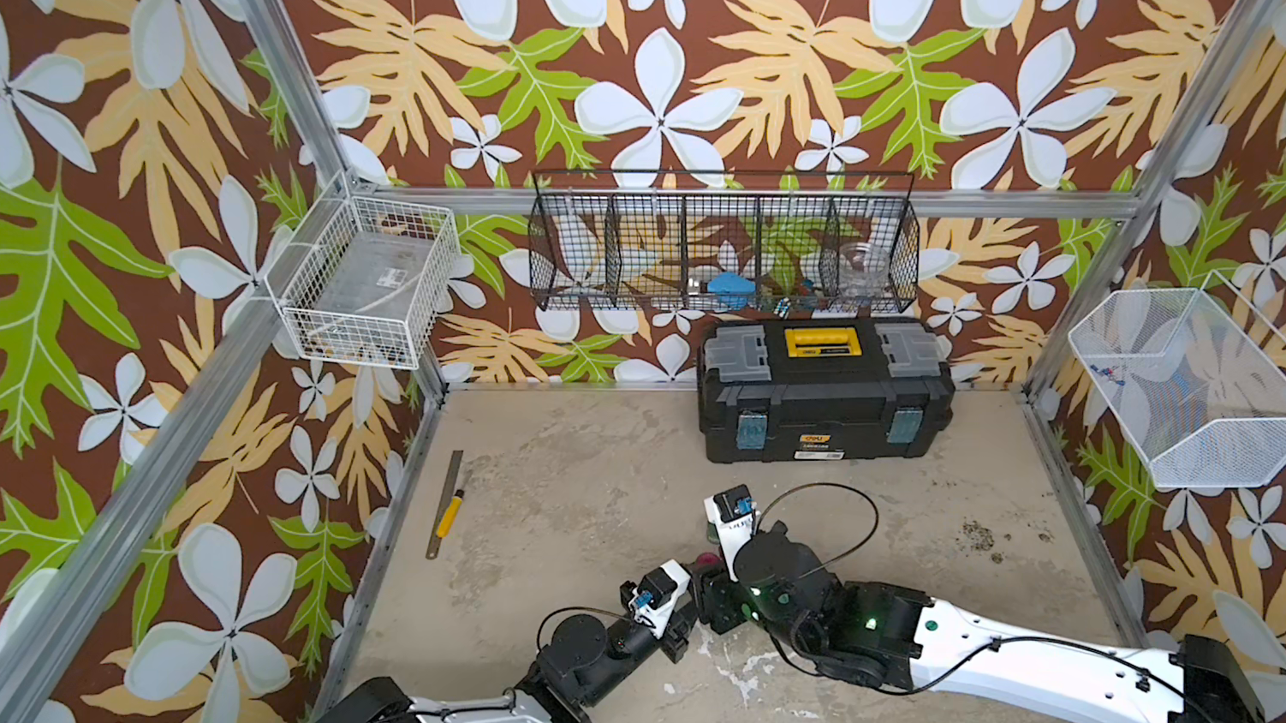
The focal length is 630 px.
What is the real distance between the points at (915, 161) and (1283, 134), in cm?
41.4
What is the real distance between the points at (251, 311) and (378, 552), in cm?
46.6
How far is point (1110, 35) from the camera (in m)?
0.798
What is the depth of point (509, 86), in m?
0.837
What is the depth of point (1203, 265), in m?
0.849
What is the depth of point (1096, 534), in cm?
108.3
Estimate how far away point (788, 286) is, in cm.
109.7
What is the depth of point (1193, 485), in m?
0.864
